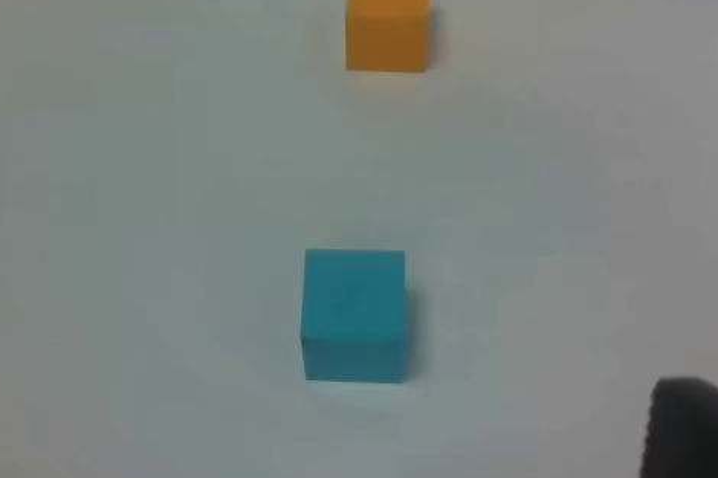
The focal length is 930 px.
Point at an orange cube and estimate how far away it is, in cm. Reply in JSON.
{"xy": [390, 17], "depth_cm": 45.8}
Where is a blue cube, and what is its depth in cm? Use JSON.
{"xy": [352, 313], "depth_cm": 35.8}
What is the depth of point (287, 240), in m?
0.428
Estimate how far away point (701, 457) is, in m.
0.105
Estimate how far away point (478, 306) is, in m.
0.400
